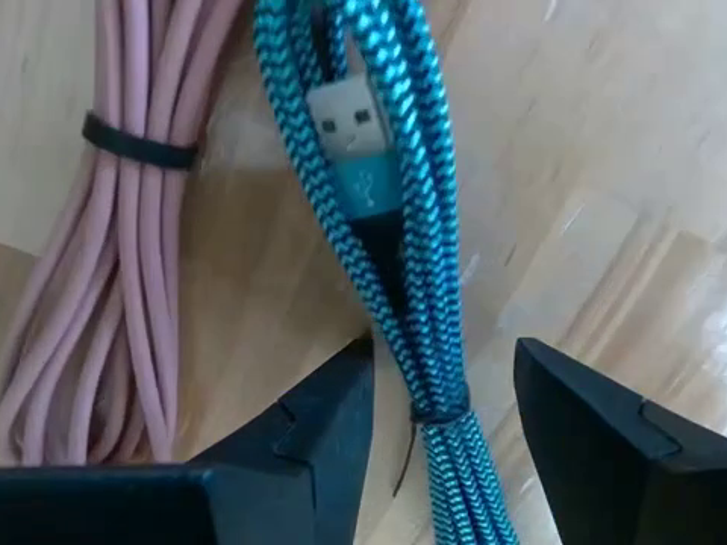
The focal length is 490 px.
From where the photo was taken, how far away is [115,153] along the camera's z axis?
0.085 m

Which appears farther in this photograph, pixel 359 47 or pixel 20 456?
pixel 20 456

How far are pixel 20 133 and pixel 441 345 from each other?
86 mm

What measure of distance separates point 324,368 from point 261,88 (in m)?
0.052

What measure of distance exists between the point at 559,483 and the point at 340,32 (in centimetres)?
8.4

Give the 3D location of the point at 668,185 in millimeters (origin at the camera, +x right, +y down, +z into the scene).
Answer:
(67, -19, 102)

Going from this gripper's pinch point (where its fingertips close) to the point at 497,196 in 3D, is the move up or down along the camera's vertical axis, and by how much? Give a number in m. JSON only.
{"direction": "up", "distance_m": 0.035}

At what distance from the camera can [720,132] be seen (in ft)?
0.322

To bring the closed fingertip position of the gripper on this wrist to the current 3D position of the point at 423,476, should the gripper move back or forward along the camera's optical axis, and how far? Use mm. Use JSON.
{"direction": "forward", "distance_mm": 21}

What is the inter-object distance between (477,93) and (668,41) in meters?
0.039

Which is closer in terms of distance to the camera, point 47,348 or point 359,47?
point 359,47

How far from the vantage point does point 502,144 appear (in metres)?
0.097

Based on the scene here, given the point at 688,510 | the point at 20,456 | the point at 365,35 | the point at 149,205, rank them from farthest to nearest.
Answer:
the point at 20,456 → the point at 149,205 → the point at 365,35 → the point at 688,510

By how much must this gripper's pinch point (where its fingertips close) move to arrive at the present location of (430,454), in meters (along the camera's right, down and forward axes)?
(-0.005, 0.022, 0.001)

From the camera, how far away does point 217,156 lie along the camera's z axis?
95 millimetres

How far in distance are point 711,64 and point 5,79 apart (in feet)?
0.433

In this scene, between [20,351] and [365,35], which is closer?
[365,35]

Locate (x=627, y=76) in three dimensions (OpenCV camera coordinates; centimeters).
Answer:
(5.3, -3.9, 9.3)

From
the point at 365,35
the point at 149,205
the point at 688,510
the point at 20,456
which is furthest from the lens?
the point at 20,456

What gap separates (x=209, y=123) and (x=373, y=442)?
0.271 ft

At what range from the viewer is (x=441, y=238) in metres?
0.087

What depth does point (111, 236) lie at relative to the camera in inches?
3.74

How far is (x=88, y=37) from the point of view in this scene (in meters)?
0.087

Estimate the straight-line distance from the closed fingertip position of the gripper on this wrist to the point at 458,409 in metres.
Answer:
0.012

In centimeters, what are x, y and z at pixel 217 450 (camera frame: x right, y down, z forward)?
(-1.8, 2.2, 6.2)

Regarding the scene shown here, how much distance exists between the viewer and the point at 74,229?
0.099 metres

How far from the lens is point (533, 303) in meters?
0.111
